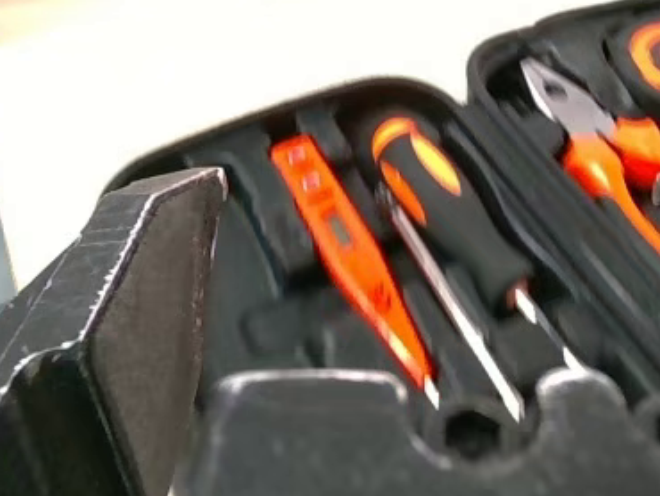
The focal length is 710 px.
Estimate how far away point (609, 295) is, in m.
0.222
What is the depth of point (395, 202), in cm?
25.5
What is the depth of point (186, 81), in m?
0.313
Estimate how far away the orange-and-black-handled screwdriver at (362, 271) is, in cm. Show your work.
Physical size ~ 1.7 cm
Opposite edges: (337, 285), (384, 261)
Apparent size = sqrt((384 - 337)**2 + (285 - 261)**2) = 53 px
Depth = focal length * physical size / apparent size = 710 * 1.7 / 53 = 22.8 cm
